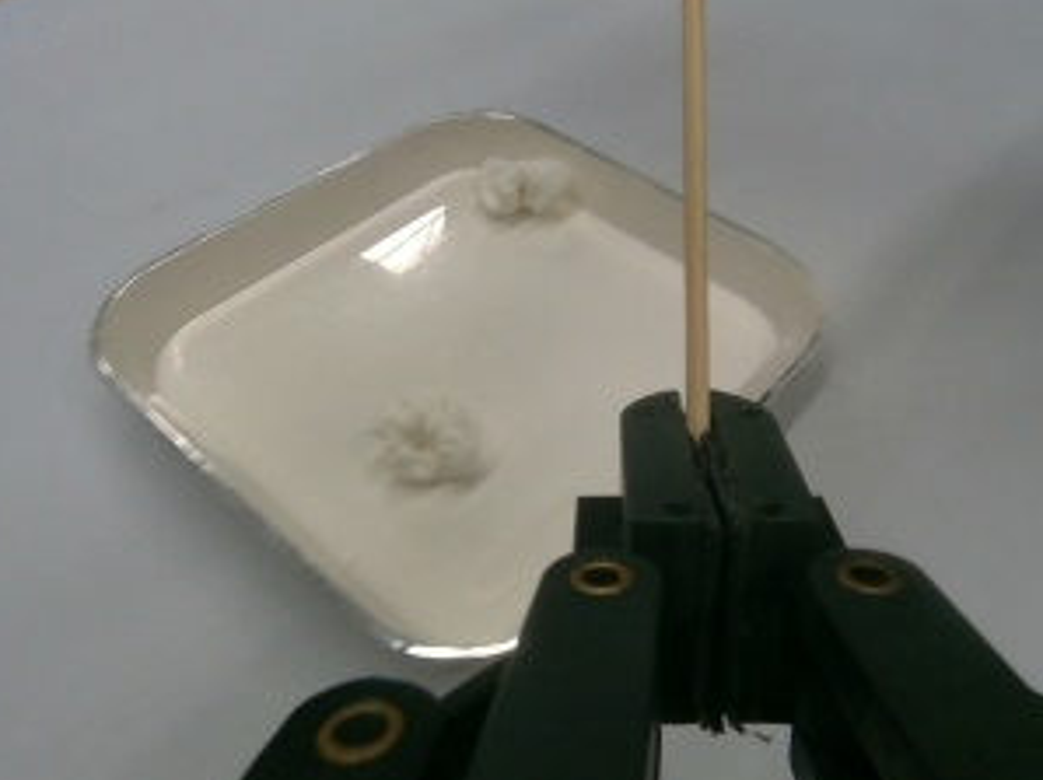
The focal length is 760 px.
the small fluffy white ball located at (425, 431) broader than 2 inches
no
